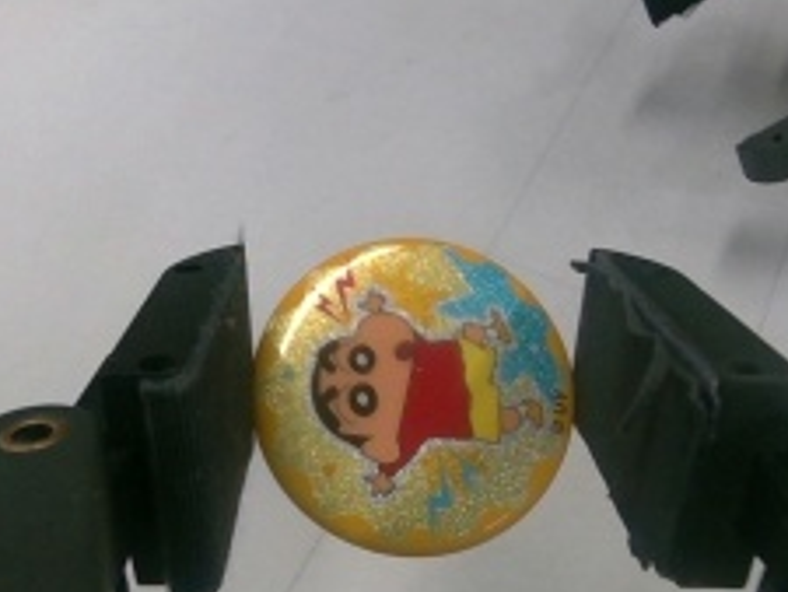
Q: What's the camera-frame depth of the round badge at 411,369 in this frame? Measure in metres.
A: 0.092 m
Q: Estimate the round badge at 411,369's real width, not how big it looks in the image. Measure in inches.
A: 1.5 in
